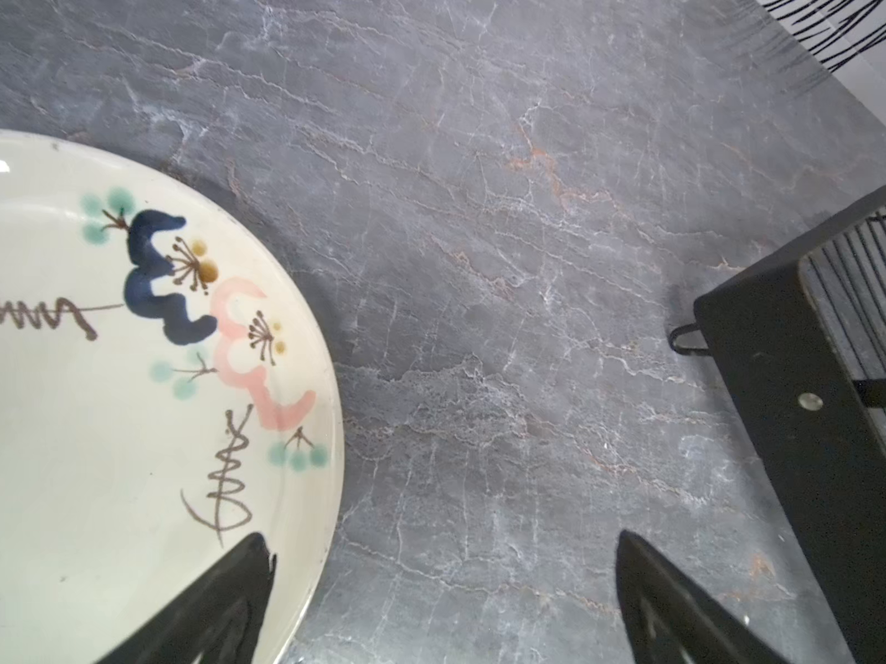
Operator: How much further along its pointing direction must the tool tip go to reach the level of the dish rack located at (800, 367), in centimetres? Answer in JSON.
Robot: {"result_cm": 8.2}
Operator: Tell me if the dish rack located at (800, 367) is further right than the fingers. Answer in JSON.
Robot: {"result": true}
